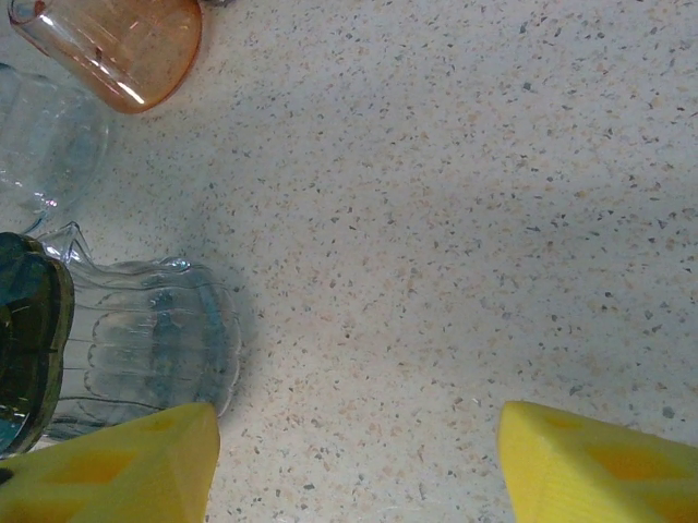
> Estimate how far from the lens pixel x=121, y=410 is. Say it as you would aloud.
Eighteen centimetres
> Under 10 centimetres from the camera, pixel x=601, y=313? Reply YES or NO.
NO
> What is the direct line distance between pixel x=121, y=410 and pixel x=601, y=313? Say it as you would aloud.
Twenty centimetres
